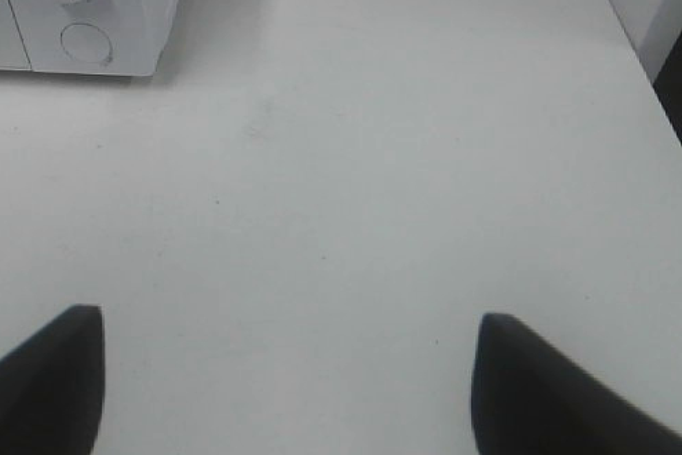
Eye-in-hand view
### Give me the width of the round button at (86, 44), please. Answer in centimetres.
3.6 centimetres

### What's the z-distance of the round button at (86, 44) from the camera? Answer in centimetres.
50.2 centimetres

